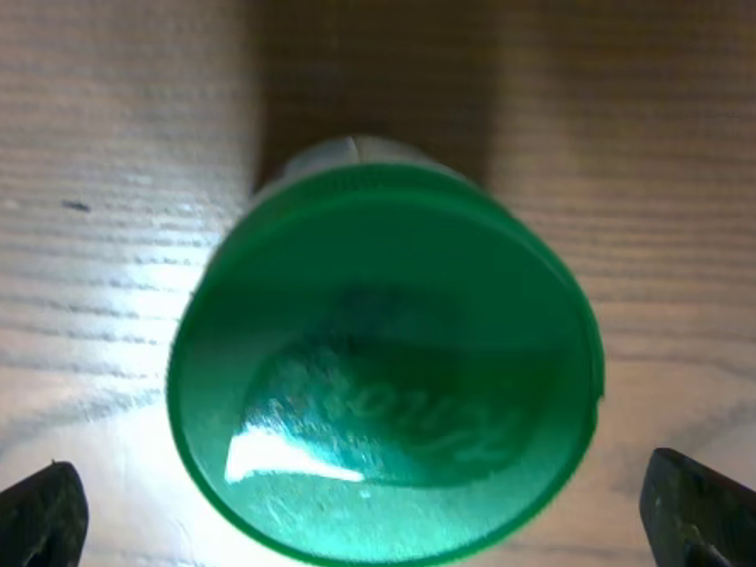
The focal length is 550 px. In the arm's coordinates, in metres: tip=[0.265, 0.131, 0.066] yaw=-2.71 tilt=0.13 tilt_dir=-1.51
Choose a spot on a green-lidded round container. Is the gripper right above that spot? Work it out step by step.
Green-lidded round container: pixel (383, 409)
Spot straight below the gripper: (341, 340)
Error right in the image ≈ 0.005 m
Error up in the image ≈ 0.021 m (measured parallel to the ground, though from here the point appears below the landing spot)
Image right, in the arm's axes = (cos(yaw), sin(yaw)) = (cos(-2.71), sin(-2.71)) = (-0.908, -0.418)
Image up, in the arm's axes = (-sin(yaw), cos(yaw)) = (0.418, -0.908)
Move = error right * image right + error up * image up = 0.005 * (-0.908, -0.418) + 0.021 * (0.418, -0.908) = (0.004, -0.021) m
Target = tip + move = (0.265, 0.131) + (0.004, -0.021) = (0.269, 0.110) m
Distance to move = sqrt(0.004^2 + (-0.021)^2) = 0.021 m
Lined up (within 0.02 m)? 0.021 >= 0.02, so no
